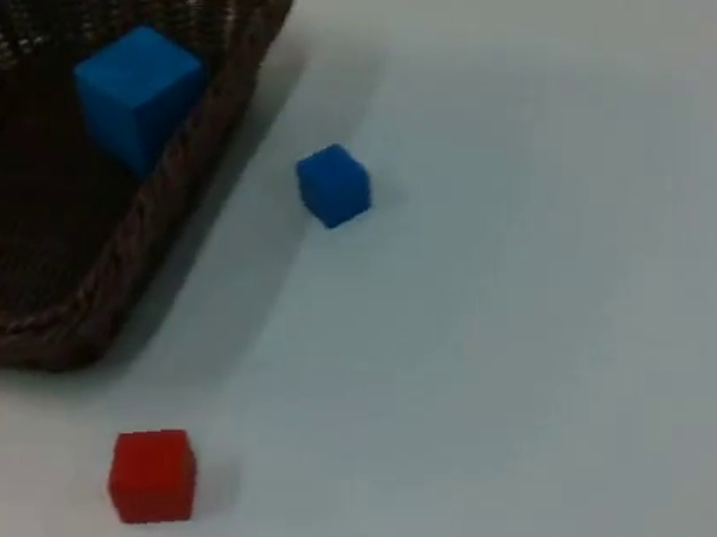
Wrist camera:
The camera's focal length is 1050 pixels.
Which one is more in the foreground, the spot at (82, 37) or the spot at (496, 529)?
the spot at (496, 529)
Which one is more in the foreground, the spot at (565, 140) or the spot at (184, 491)?
the spot at (184, 491)
Which one is more in the foreground, the spot at (242, 50) or the spot at (576, 19)?
the spot at (242, 50)
From the viewpoint of this shot, is the spot at (552, 216) under 900 mm away? (yes/no)
yes
Work out how far the spot at (496, 529) is from the spot at (242, 50). I need it in millimetres. Roughly is fine.
approximately 291 mm
